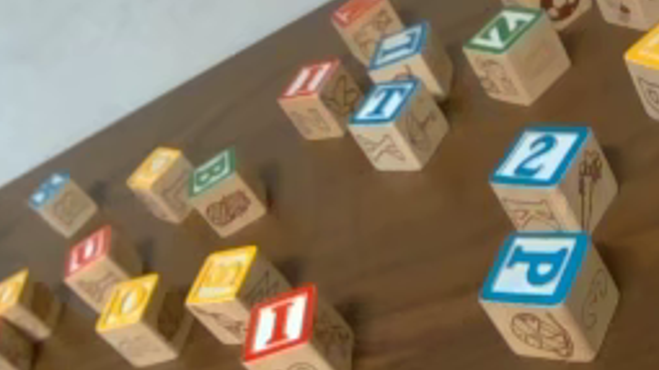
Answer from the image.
is the cube at pixel (551, 288) thinner than 90 millimeters across
(Y/N) -> Y
Say the depth of the cube at pixel (551, 288). In mm, please. -> 257 millimeters
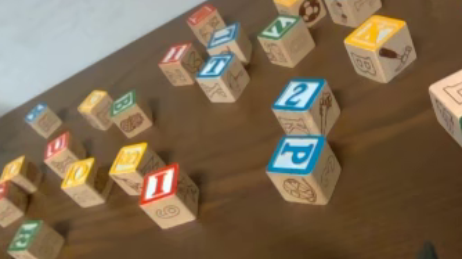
Say the depth of the cube at pixel (305, 165). In mm, please. -> 257 millimeters
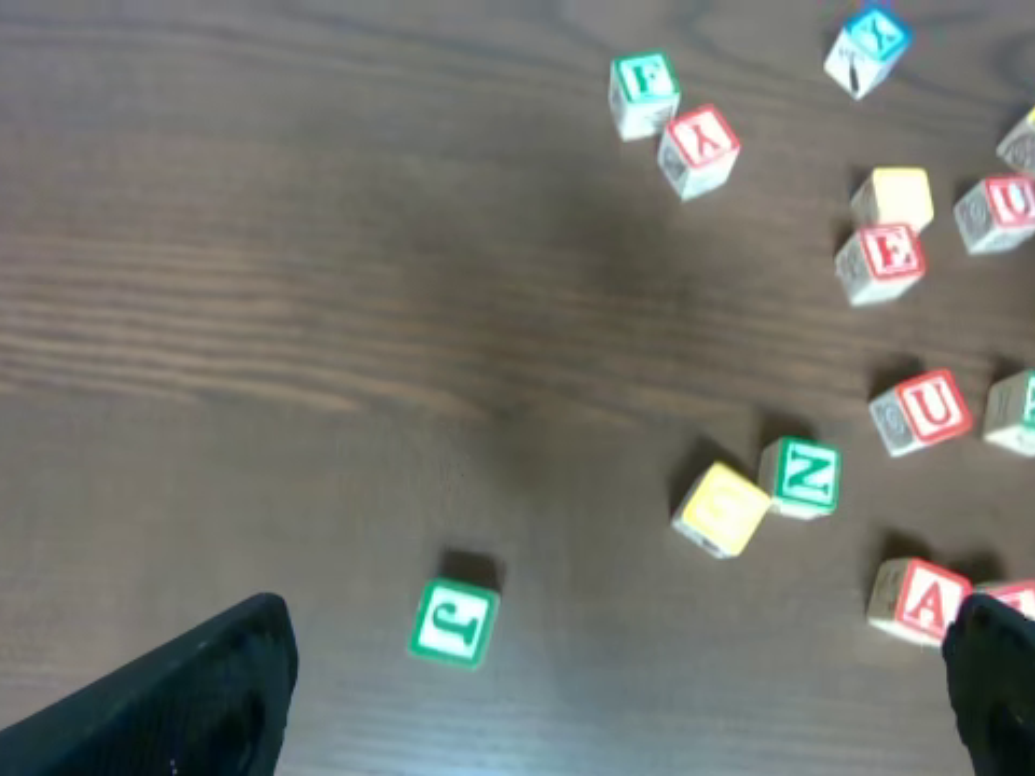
Say the depth of the yellow block at pixel (727, 503). In mm, please. -> 309 millimeters
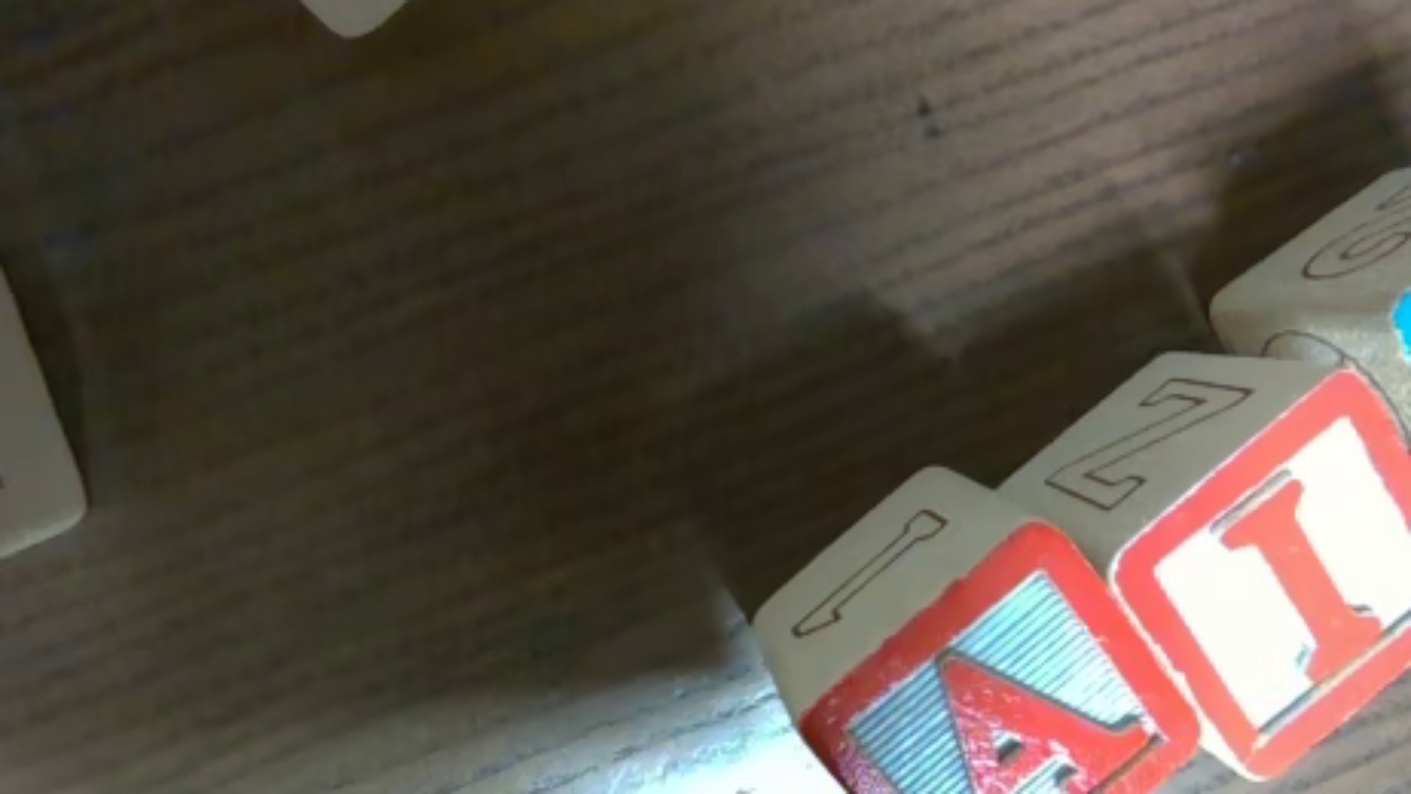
Say the depth of the cube at pixel (1235, 490). In mm, please. -> 90 millimeters
